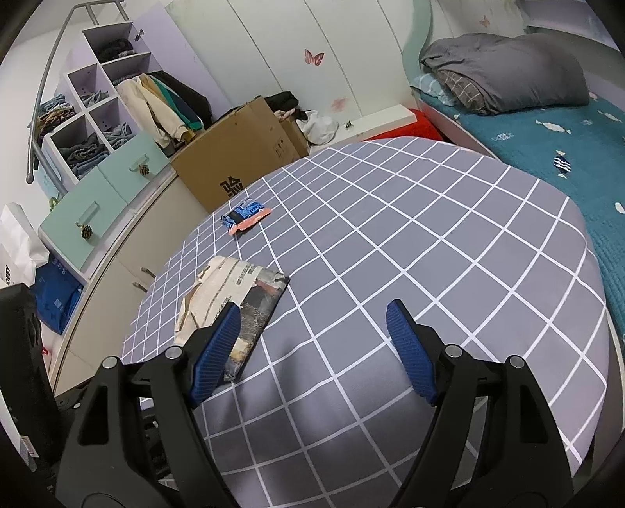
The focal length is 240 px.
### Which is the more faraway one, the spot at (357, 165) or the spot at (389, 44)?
The spot at (389, 44)

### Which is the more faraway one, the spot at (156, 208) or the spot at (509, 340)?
The spot at (156, 208)

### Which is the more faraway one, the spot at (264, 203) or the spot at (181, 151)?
The spot at (181, 151)

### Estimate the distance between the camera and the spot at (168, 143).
100.6 cm

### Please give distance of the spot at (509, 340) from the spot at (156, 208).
108.8 cm

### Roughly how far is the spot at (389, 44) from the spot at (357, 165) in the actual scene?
137.0 cm

